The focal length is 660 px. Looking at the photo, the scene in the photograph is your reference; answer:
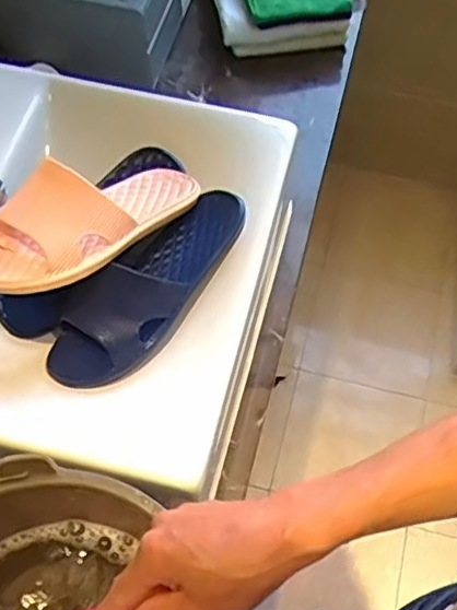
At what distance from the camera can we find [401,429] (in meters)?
1.460

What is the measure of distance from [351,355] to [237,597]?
1202 mm

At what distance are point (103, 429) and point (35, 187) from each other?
23.9 cm

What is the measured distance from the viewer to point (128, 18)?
33.05 inches

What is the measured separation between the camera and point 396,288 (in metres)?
1.634

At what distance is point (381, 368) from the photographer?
150.3cm

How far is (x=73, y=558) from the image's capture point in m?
0.600

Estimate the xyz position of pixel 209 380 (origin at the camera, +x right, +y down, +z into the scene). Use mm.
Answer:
(-20, 79, 681)

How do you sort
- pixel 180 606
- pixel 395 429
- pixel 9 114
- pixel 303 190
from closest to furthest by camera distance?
pixel 180 606 → pixel 9 114 → pixel 303 190 → pixel 395 429

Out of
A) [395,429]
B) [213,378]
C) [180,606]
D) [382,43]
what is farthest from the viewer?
[395,429]

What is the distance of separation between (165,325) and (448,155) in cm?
102.6

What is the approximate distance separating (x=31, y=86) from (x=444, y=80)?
82.8cm

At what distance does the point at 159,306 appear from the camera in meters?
0.678

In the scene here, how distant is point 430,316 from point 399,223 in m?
0.238

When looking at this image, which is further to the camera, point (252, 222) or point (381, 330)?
point (381, 330)

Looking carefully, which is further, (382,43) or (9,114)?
(382,43)

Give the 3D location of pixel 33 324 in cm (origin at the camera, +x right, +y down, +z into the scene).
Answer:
(-21.7, 2.3, 74.7)

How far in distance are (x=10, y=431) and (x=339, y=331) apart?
1095 mm

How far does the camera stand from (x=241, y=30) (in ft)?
3.042

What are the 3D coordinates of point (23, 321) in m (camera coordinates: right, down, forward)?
(-0.228, 0.020, 0.749)

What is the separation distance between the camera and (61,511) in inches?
23.77

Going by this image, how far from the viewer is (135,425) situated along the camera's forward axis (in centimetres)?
66.7

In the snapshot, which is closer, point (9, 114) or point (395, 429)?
point (9, 114)
